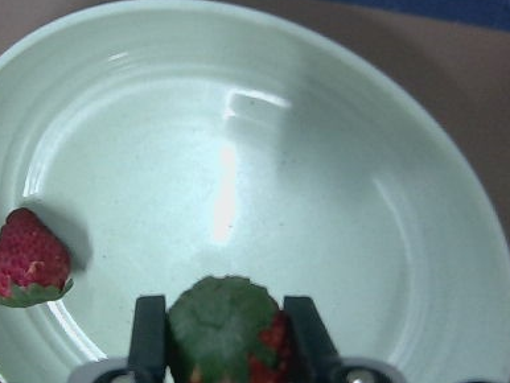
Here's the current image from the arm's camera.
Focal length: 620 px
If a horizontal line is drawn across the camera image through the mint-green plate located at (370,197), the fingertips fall below it.
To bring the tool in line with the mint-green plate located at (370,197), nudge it right.
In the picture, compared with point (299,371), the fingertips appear higher.
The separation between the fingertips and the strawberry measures 3.1 centimeters.
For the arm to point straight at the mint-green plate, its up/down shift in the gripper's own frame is 2.7 centimeters up.
